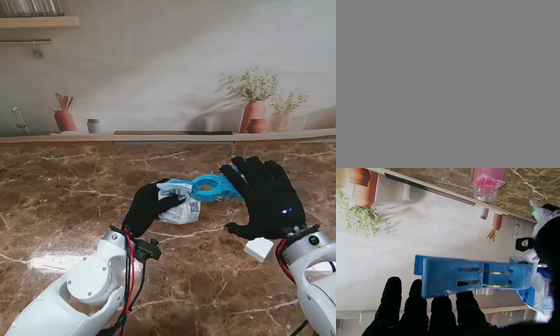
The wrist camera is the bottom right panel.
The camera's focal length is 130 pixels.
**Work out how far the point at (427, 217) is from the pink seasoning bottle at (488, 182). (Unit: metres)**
0.445 m

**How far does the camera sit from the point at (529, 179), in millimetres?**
401 mm

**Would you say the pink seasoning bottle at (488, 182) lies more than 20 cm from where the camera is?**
yep

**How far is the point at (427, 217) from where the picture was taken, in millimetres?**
664 mm

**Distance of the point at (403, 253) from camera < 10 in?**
nope

